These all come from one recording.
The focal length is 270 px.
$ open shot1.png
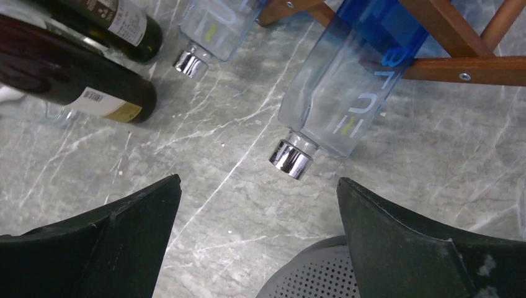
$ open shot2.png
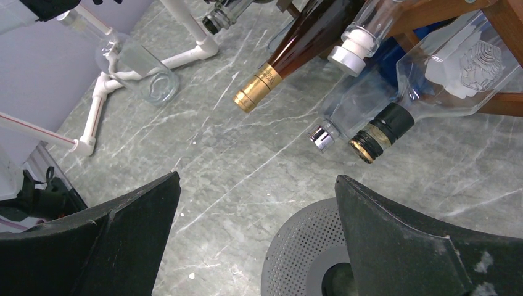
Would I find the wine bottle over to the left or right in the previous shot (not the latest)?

left

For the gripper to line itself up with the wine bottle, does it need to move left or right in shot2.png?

right

